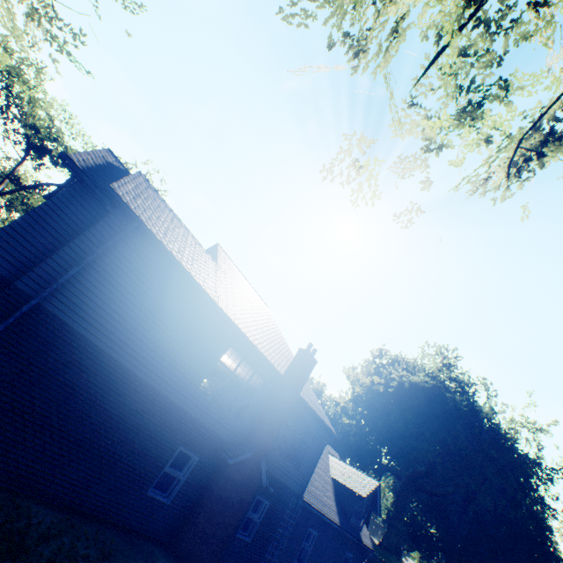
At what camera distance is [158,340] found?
9.37m

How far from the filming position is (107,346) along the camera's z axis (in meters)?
8.35

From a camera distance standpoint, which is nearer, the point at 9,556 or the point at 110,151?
the point at 9,556

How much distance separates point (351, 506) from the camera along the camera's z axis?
723 inches

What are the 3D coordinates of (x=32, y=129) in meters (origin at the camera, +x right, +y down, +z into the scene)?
(-22.95, -14.02, 26.00)

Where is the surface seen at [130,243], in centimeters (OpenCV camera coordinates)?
(-469, -119, 874)

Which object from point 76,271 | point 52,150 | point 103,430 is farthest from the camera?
point 52,150

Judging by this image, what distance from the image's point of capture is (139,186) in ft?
33.5

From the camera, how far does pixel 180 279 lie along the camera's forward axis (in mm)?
9859

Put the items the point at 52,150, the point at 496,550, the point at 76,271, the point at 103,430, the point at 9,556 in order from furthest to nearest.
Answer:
the point at 496,550, the point at 52,150, the point at 103,430, the point at 76,271, the point at 9,556

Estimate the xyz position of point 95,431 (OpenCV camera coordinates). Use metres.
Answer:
(-5.40, 4.35, 8.16)

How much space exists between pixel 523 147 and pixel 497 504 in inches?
2026

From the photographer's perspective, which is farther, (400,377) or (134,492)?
(400,377)

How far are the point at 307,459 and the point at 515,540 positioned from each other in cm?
4638

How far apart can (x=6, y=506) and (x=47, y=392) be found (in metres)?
2.35

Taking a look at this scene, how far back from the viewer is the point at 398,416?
4172cm

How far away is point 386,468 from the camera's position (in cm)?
4184

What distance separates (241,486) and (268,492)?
8.51 feet

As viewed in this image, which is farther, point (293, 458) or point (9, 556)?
point (293, 458)

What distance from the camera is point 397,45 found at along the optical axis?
4031 millimetres

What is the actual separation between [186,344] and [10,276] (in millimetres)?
5121

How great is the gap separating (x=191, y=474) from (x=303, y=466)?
656cm

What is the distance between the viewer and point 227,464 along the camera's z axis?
35.4ft
